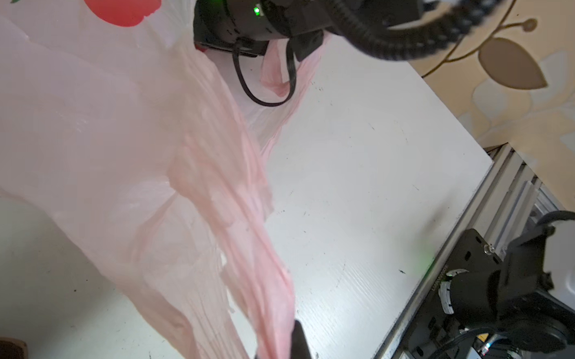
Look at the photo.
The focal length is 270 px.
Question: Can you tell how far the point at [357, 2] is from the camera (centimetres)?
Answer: It's roughly 13.7 cm from the lens.

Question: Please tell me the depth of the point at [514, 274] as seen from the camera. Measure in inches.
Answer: Its depth is about 9.7 in.

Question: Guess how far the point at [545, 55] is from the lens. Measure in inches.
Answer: Maybe 16.2 in.

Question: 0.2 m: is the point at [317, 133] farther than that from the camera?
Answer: Yep

